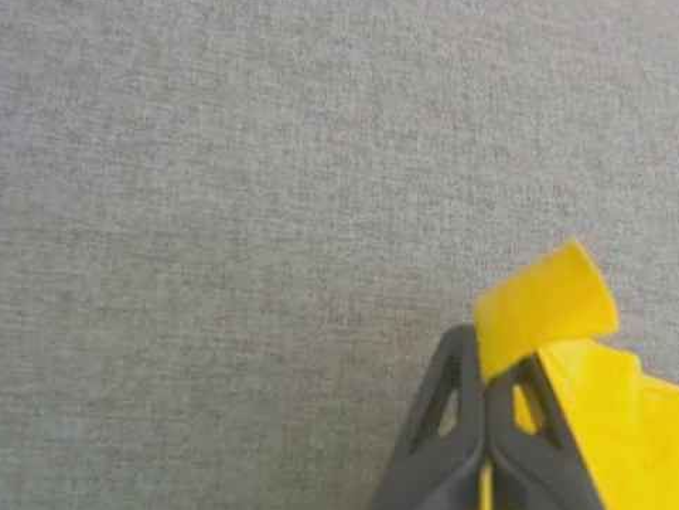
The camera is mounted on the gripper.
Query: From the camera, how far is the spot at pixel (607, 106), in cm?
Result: approx. 20.4 cm
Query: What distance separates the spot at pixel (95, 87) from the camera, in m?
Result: approx. 0.172 m
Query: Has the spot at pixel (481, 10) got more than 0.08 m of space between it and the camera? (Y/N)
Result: Y
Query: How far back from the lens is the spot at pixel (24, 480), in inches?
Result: approx. 5.7 in
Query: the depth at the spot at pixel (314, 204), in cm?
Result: approx. 17.4 cm
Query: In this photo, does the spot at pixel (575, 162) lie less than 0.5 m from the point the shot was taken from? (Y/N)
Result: Y
